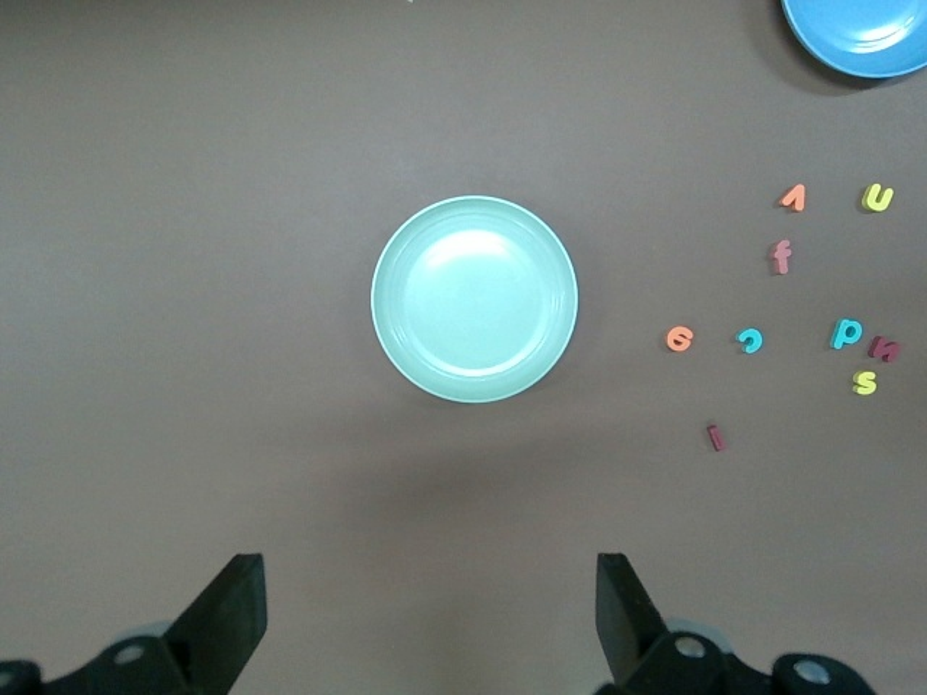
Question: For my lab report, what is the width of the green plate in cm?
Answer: 19.6cm

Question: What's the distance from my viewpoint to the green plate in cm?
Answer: 55.5cm

